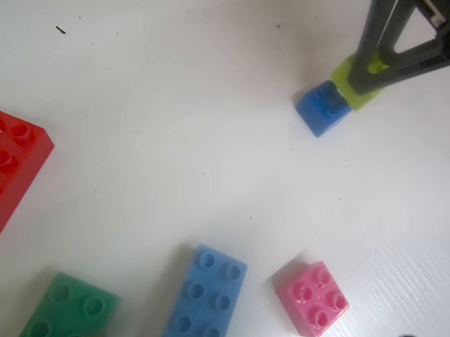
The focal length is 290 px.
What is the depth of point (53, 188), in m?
0.17
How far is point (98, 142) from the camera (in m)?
0.19
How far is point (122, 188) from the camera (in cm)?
18.2
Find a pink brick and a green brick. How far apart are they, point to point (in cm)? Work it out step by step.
Pink brick: at (312, 298), depth: about 17.7 cm
Green brick: at (74, 312), depth: about 13.8 cm
Difference across the image: about 12.1 cm
Depth difference = 17.7 - 13.8 = 3.9 cm
Straight-line distance = sqrt(difference across the image^2 + depth difference^2) = sqrt(12.1^2 + 3.9^2) = 12.7 cm
